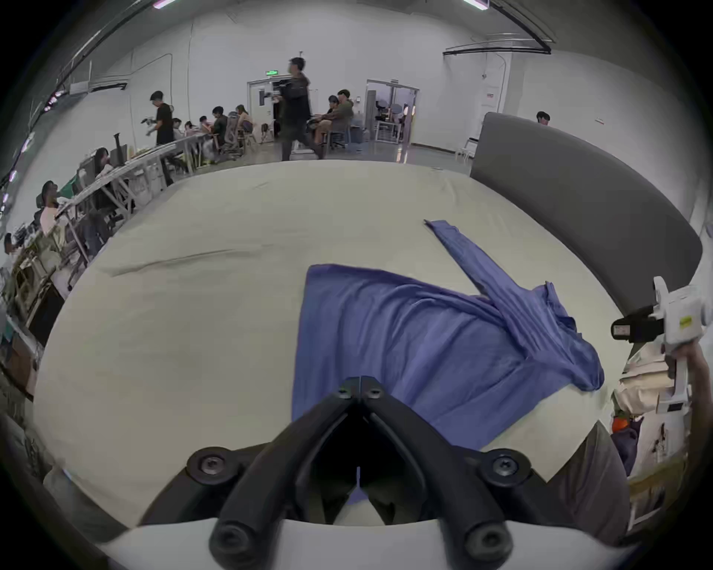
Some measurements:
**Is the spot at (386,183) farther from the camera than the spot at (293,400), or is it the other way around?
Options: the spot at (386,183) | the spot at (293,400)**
the spot at (386,183)

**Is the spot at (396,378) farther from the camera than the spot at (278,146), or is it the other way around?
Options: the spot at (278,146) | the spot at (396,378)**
the spot at (278,146)

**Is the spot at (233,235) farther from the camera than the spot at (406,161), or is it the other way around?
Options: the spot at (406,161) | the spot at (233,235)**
the spot at (406,161)

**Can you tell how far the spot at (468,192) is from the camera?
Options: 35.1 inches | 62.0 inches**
35.1 inches

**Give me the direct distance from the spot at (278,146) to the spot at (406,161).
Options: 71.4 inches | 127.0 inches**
127.0 inches

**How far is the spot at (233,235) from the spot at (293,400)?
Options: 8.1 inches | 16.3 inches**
16.3 inches

